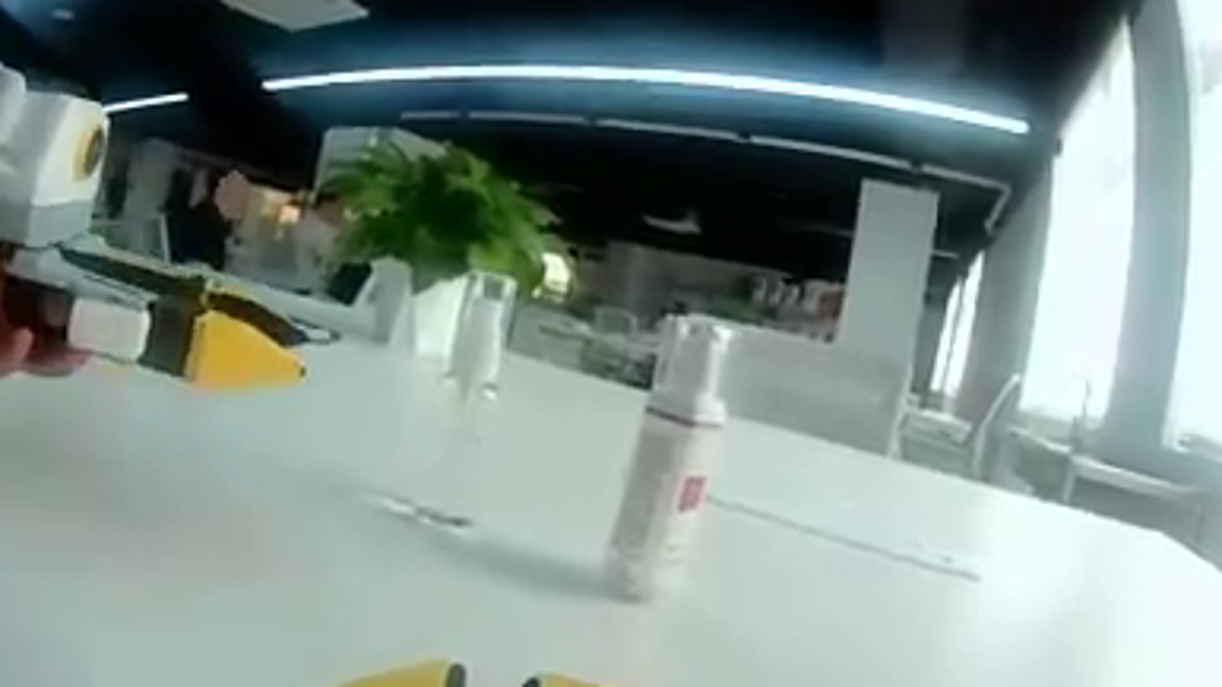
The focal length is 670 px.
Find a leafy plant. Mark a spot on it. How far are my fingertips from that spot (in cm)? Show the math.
Where the fingertips would meet: pixel (568, 622), depth: about 12.8 cm
Leafy plant: pixel (451, 216), depth: about 90.2 cm
Ahead = object depth - fingertip depth = 90.2 - 12.8 = 77.4 cm
Right of the fingertips: about -9.5 cm
Down from the fingertips: about -23.5 cm
Distance = sqrt(ahead^2 + right^2 + down^2) = sqrt(77.4^2 + (-9.5)^2 + (-23.5)^2) = 81.4 cm
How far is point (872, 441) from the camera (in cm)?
101.3
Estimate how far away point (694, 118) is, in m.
4.548
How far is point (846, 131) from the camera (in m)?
4.155
